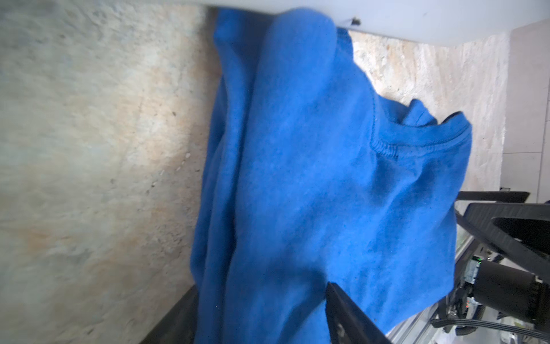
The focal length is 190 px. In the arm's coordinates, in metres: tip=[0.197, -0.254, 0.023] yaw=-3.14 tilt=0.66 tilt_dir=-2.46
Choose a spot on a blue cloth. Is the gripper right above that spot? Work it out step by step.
Blue cloth: pixel (335, 168)
Going straight down, the gripper lands at: (264, 294)
Offset right in the image ≈ 0.032 m
Offset up in the image ≈ 0.057 m
Image right, in the arm's axes = (cos(yaw), sin(yaw)) = (cos(-3.14), sin(-3.14)) = (-1.000, -0.002)
Image up, in the arm's axes = (-sin(yaw), cos(yaw)) = (0.002, -1.000)
Move = offset right × image right + offset up × image up = 0.032 × (-1.000, -0.002) + 0.057 × (0.002, -1.000) = (-0.032, -0.057) m
New position = tip + move = (0.197, -0.254) + (-0.032, -0.057) = (0.165, -0.311) m
Length of the move = √((-0.032)² + (-0.057)²) = 0.065 m
Lined up (within 0.02 m)? 0.065 ≥ 0.02, so no
